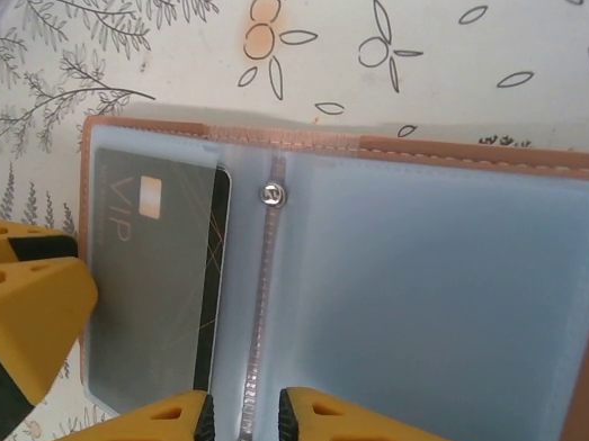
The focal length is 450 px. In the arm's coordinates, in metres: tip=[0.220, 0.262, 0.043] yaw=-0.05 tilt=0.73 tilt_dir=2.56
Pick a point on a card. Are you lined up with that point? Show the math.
Card: at (153, 285)
Going straight down, the gripper lands at: (303, 376)
Error right in the image ~ -0.048 m
Error up in the image ~ 0.020 m
Image right, in the arm's axes = (cos(yaw), sin(yaw)) = (cos(-0.05), sin(-0.05)) = (0.999, -0.050)
Image up, in the arm's axes = (-sin(yaw), cos(yaw)) = (0.050, 0.999)
Move = error right * image right + error up * image up = -0.048 * (0.999, -0.050) + 0.020 * (0.050, 0.999) = (-0.047, 0.022) m
Target = tip + move = (0.220, 0.262) + (-0.047, 0.022) = (0.173, 0.284) m
Length of the move = sqrt((-0.047)**2 + 0.022**2) = 0.052 m
Lined up (within 0.02 m)? 0.052 >= 0.02, so no
